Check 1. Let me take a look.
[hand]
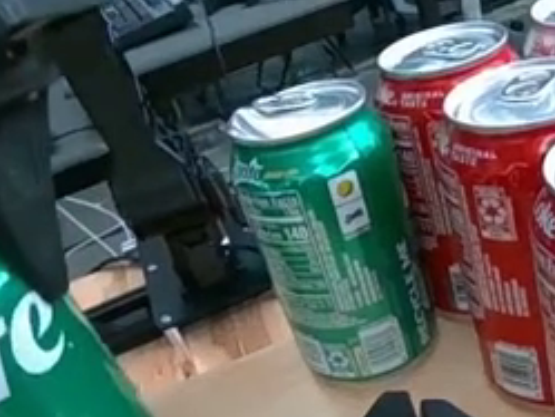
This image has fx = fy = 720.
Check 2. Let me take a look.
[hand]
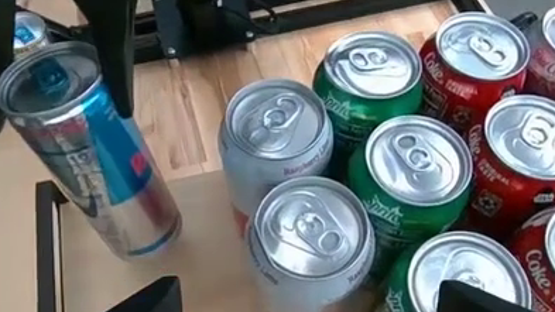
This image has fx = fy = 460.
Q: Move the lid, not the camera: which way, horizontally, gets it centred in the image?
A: left
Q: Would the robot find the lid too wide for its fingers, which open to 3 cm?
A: yes
